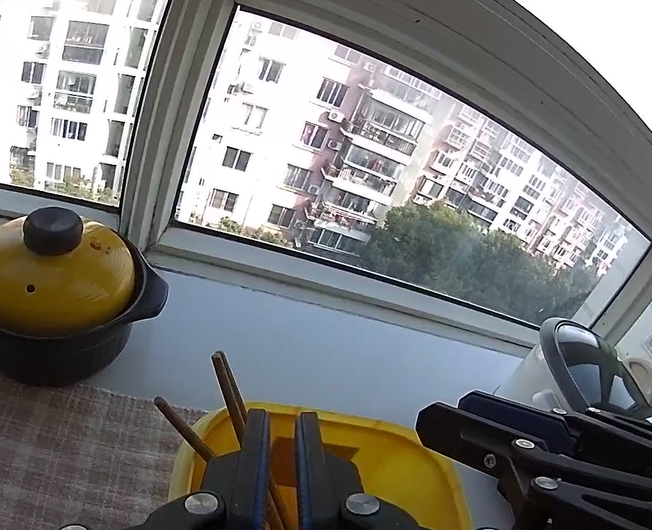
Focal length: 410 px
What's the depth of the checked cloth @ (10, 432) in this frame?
Roughly 0.223 m
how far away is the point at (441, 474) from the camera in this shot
Roughly 0.199 m
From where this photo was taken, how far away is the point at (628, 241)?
Roughly 0.648 m
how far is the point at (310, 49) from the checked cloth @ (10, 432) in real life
Roughly 0.465 m
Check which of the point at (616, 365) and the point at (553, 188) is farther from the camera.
The point at (553, 188)
